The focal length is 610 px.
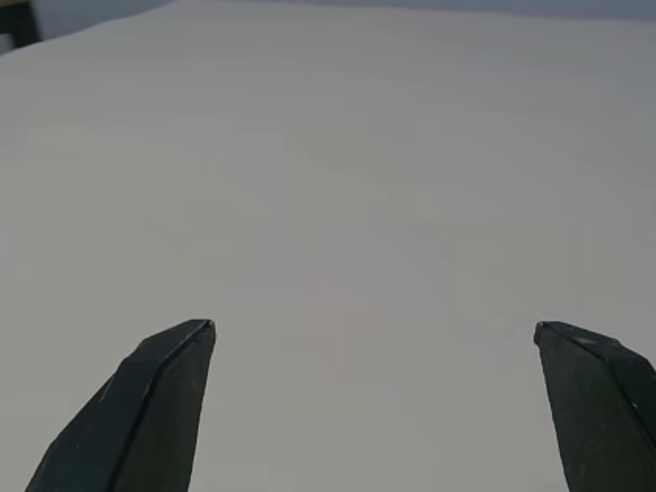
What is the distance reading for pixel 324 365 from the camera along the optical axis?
0.263 meters

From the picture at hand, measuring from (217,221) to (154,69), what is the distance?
43.2 centimetres

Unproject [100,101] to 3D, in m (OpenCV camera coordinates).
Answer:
(-0.236, -0.149, 0.630)

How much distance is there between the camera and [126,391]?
0.291ft

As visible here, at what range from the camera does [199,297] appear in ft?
1.022

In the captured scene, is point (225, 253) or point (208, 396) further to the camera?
point (225, 253)

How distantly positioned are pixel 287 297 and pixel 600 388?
22.5 centimetres

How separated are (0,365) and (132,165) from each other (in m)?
0.238

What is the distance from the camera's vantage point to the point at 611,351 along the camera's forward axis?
0.099 metres

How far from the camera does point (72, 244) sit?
363mm

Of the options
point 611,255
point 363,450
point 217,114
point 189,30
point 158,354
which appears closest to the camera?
point 158,354

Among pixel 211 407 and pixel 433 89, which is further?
pixel 433 89

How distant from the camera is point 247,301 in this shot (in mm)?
307

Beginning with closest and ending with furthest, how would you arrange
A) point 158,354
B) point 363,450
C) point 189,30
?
point 158,354, point 363,450, point 189,30

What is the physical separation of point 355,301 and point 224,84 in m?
0.439

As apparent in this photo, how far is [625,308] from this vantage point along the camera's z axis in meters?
0.299

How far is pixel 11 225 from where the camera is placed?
0.385m

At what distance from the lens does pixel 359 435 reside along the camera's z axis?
0.748 feet

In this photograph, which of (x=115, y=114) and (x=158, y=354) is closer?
(x=158, y=354)

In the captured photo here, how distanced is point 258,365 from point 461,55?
0.605 metres

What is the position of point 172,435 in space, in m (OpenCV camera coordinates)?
(-0.025, 0.030, 0.095)

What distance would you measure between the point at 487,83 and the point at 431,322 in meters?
0.433

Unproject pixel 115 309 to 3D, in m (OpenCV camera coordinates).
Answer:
(-0.107, 0.032, 0.302)
